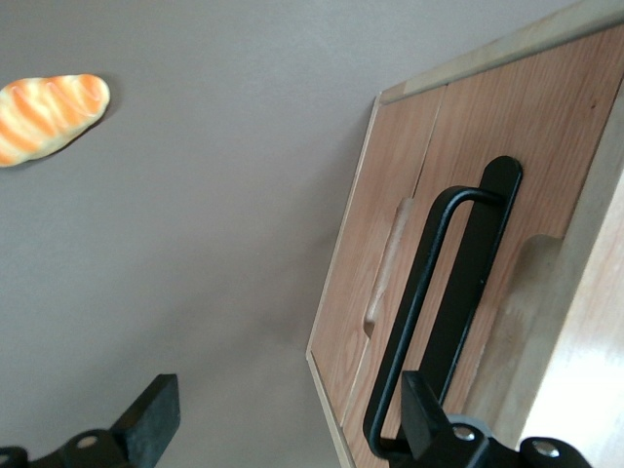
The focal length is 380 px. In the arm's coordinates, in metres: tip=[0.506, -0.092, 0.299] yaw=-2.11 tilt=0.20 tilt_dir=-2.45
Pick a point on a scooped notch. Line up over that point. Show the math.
Scooped notch: pixel (387, 261)
Going straight down, the gripper lands at: (256, 229)
Offset right in the picture ≈ 0.101 m
Offset up in the picture ≈ -0.003 m
Picture right, in the arm's axes = (cos(yaw), sin(yaw)) = (cos(-2.11), sin(-2.11)) = (-0.513, -0.858)
Picture up, in the arm's axes = (-sin(yaw), cos(yaw)) = (0.858, -0.513)
Move = offset right × picture right + offset up × picture up = 0.101 × (-0.513, -0.858) + (-0.003) × (0.858, -0.513) = (-0.054, -0.085) m
Goal = tip + move = (0.506, -0.092) + (-0.054, -0.085) = (0.452, -0.177) m
Distance to move = √((-0.054)² + (-0.085)²) = 0.101 m
Already lined up (within 0.02 m)? 0.101 ≥ 0.02, so no
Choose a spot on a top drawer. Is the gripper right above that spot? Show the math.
Top drawer: pixel (546, 146)
Going straight down, the gripper lands at: (256, 229)
Offset right in the picture ≈ 0.130 m
Offset up in the picture ≈ 0.089 m
Picture right, in the arm's axes = (cos(yaw), sin(yaw)) = (cos(-2.11), sin(-2.11)) = (-0.513, -0.858)
Picture up, in the arm's axes = (-sin(yaw), cos(yaw)) = (0.858, -0.513)
Move = offset right × picture right + offset up × picture up = 0.130 × (-0.513, -0.858) + 0.089 × (0.858, -0.513) = (0.010, -0.157) m
Goal = tip + move = (0.506, -0.092) + (0.010, -0.157) = (0.516, -0.249) m
Distance to move = √(0.010² + (-0.157)²) = 0.157 m
Lined up (within 0.02 m)? 0.157 ≥ 0.02, so no
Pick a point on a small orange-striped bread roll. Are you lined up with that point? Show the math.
Small orange-striped bread roll: pixel (50, 117)
Going straight down, the gripper lands at: (256, 229)
Offset right in the picture ≈ -0.185 m
Offset up in the picture ≈ 0.121 m
Picture right, in the arm's axes = (cos(yaw), sin(yaw)) = (cos(-2.11), sin(-2.11)) = (-0.513, -0.858)
Picture up, in the arm's axes = (-sin(yaw), cos(yaw)) = (0.858, -0.513)
Move = offset right × picture right + offset up × picture up = -0.185 × (-0.513, -0.858) + 0.121 × (0.858, -0.513) = (0.199, 0.097) m
Goal = tip + move = (0.506, -0.092) + (0.199, 0.097) = (0.705, 0.005) m
Distance to move = √(0.199² + 0.097²) = 0.221 m
Lined up (within 0.02 m)? 0.221 ≥ 0.02, so no
